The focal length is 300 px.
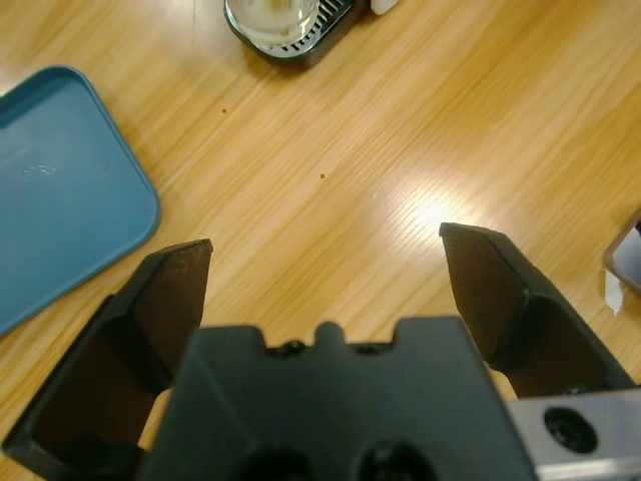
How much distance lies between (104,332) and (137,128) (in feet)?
0.793

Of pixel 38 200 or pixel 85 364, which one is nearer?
pixel 85 364

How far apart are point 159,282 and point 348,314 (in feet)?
0.575

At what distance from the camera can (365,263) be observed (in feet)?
0.803

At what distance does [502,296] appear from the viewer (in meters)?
0.082

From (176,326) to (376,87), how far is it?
24.4 centimetres

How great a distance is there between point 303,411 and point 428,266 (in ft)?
0.720

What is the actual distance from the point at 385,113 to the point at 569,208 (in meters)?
0.173

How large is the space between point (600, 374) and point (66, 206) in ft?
1.087

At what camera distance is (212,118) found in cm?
24.7

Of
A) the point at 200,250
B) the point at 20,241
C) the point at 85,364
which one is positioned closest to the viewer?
the point at 85,364

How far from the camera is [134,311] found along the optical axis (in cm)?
7.3

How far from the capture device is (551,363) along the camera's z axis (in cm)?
7.1

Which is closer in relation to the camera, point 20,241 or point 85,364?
point 85,364

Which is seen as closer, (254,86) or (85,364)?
(85,364)

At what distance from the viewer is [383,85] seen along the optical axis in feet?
0.818

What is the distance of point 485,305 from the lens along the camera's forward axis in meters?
0.090

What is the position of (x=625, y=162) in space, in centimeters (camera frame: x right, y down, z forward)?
(25.7, -8.3, 24.8)

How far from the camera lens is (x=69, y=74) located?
0.239 metres

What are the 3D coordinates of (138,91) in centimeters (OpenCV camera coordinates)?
(-15.8, -14.1, 24.7)

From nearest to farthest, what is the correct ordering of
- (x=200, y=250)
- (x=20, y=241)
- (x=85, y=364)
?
1. (x=85, y=364)
2. (x=200, y=250)
3. (x=20, y=241)

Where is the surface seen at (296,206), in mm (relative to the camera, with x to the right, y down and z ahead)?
(-25, -44, 246)

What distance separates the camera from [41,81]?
237 millimetres
